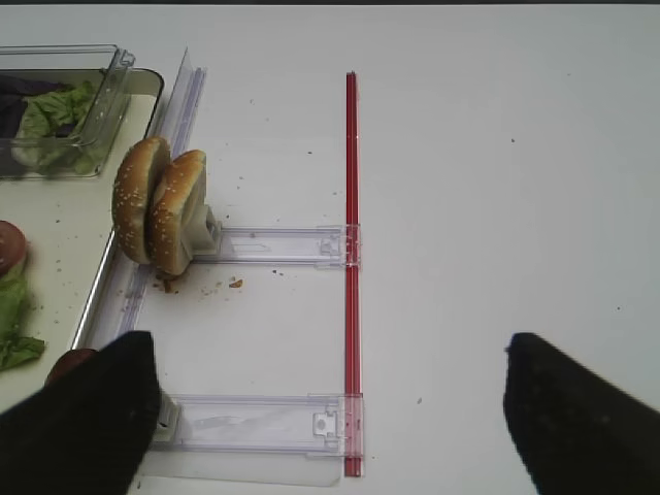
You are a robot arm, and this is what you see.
Q: What depth would a depth sensor at the camera report for the desk located at 495,206?
A: It's 0.430 metres away.
Q: What depth would a depth sensor at the camera report for the bun halves located at 160,211?
A: It's 0.327 metres away.
Q: What depth would a depth sensor at the camera report for the surface at 631,332?
A: It's 0.361 metres away.
Q: What depth would a depth sensor at the camera report for the surface at 386,380?
A: It's 0.342 metres away.
Q: What depth would a depth sensor at the camera report for the surface at 126,216?
A: It's 0.322 metres away.
Q: What depth would a depth sensor at the camera report for the surface at 593,308?
A: It's 0.373 metres away.
Q: distance from camera to the surface at 559,325?
A: I'd estimate 0.365 metres.
